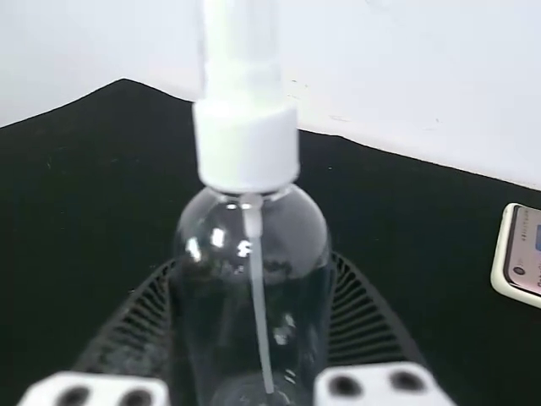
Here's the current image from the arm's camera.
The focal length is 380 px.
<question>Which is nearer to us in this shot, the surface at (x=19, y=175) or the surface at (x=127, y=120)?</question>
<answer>the surface at (x=19, y=175)</answer>
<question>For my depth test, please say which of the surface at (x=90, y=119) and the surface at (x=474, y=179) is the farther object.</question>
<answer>the surface at (x=90, y=119)</answer>
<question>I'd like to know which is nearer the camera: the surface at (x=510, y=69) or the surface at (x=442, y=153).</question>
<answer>the surface at (x=510, y=69)</answer>
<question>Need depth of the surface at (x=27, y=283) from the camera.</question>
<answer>0.195 m</answer>
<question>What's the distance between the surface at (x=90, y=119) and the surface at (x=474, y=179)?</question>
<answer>0.309 m</answer>
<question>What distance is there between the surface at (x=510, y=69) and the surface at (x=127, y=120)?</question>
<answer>0.294 m</answer>
